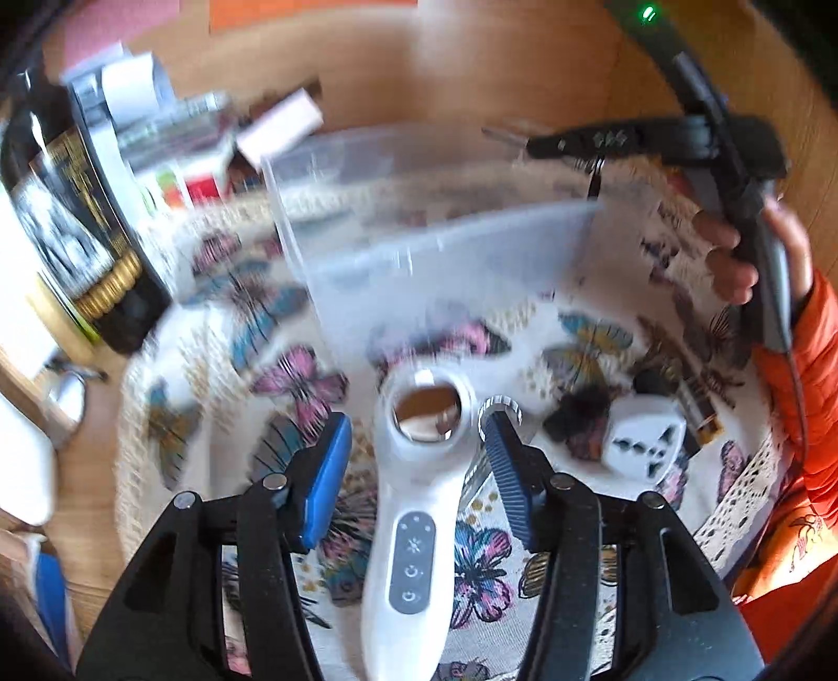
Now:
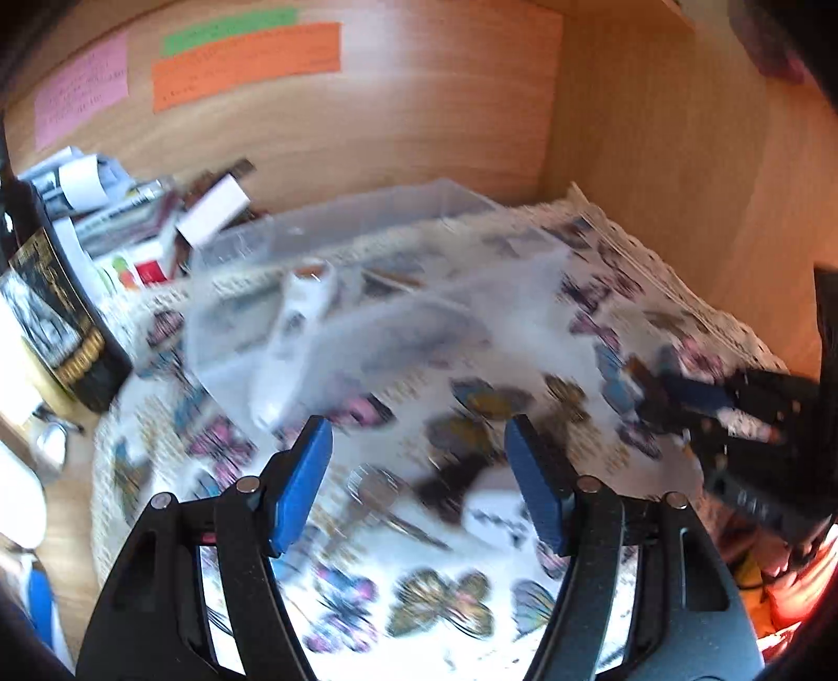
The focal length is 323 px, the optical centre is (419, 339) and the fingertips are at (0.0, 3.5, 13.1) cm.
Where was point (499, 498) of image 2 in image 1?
[647, 421]
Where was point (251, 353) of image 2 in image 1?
[368, 252]
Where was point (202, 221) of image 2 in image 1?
[267, 137]
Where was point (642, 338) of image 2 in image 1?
[707, 295]
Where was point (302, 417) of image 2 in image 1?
[405, 344]
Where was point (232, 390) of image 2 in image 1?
[340, 296]
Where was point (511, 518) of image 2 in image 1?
[655, 444]
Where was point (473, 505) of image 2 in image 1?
[619, 432]
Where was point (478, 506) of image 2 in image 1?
[625, 432]
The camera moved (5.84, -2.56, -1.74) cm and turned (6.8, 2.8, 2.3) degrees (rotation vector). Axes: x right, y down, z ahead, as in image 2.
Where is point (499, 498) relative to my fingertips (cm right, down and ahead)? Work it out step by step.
Match in image 1: (647, 421)
Lens distortion: too large to triangulate
Depth: about 12.9 cm
Right of the camera: about 3.6 cm
Down from the camera: about 7.2 cm
Offset = (right, down, depth) - fingertips = (3.6, 7.2, 12.9) - (0.0, 3.5, 13.1) = (3.6, 3.7, -0.2) cm
Is that point where the fingertips would close? no
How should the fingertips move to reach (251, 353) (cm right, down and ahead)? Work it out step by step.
Match in image 1: (368, 252)
Lens distortion: too large to triangulate
Depth: about 13.3 cm
Right of the camera: about -7.6 cm
Down from the camera: about 0.7 cm
Offset = (right, down, depth) - fingertips = (-7.6, 0.7, 13.3) - (0.0, 3.5, 13.1) = (-7.6, -2.8, 0.2) cm
Is that point where the fingertips would close? no
